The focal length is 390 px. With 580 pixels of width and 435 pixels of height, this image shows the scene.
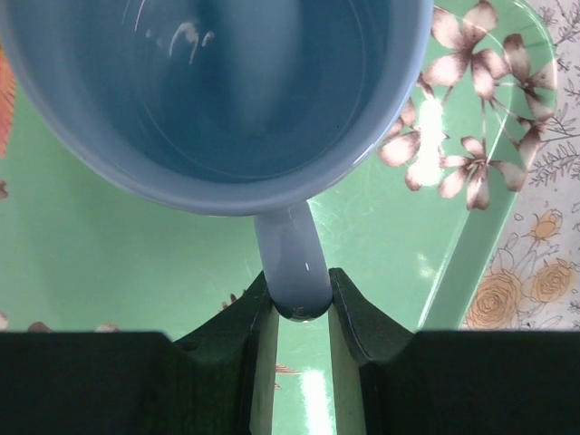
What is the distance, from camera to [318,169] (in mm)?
87

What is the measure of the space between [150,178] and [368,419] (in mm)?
66

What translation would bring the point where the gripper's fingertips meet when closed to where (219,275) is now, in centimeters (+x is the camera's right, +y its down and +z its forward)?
(-4.1, 0.8, 4.4)

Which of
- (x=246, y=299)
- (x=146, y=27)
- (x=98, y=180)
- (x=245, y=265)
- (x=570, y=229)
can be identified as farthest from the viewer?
(x=570, y=229)

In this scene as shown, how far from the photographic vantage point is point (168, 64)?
0.477 ft

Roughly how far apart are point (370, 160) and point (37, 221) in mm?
152

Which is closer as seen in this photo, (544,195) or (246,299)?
(246,299)

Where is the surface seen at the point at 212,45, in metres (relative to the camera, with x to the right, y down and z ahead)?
(-0.029, -0.064, 0.148)

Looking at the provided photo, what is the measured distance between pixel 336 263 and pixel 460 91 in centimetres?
10.5

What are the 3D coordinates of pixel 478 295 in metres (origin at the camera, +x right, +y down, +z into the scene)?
(0.112, 0.047, 0.225)

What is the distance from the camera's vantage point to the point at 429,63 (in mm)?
180

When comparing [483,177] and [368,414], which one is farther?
[483,177]

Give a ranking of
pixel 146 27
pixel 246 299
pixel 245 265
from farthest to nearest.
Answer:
pixel 245 265 > pixel 146 27 > pixel 246 299

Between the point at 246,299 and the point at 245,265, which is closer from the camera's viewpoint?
the point at 246,299

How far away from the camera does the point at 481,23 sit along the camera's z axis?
0.18m

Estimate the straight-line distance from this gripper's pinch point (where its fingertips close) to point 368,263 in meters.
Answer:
0.07

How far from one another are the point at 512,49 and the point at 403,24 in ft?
0.43

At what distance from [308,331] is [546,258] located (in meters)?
0.15

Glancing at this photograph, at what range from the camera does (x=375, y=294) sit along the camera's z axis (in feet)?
0.69

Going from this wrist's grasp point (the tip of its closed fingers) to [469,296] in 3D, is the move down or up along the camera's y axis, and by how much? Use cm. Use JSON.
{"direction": "down", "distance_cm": 2.2}

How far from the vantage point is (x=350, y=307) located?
9.8 centimetres

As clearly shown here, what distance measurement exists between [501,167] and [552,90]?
0.135 ft

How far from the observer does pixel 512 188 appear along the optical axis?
188 millimetres

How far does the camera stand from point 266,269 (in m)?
0.12

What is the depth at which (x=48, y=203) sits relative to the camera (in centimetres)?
17.2

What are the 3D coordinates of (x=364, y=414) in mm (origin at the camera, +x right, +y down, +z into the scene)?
(10, 27, 52)

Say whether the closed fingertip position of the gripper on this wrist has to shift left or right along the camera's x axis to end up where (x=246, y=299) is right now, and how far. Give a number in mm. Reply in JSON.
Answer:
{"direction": "left", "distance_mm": 18}
